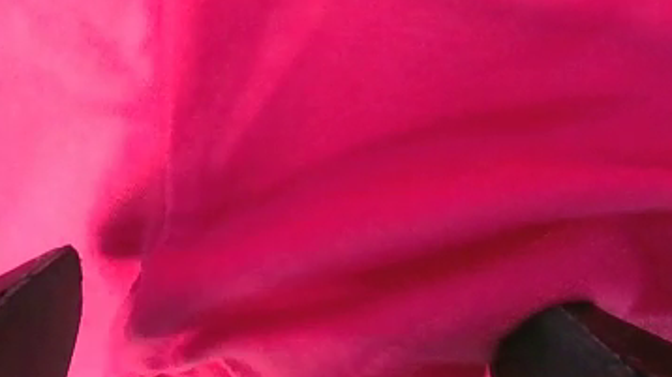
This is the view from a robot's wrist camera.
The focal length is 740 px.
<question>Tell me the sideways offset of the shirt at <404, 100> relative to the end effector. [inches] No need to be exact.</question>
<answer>right: 1</answer>
